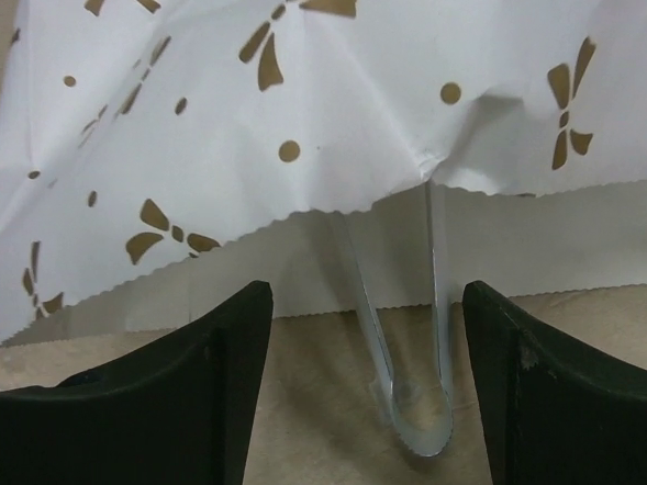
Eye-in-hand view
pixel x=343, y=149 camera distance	70 mm
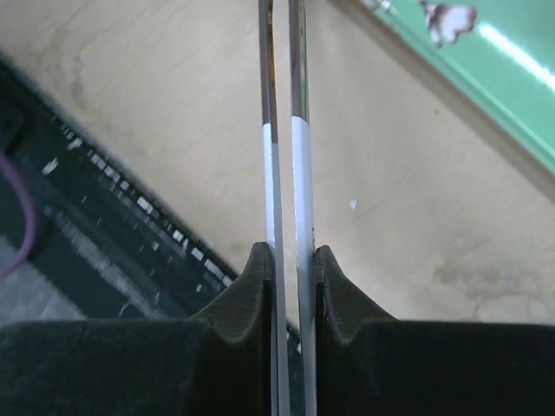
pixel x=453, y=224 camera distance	244 mm
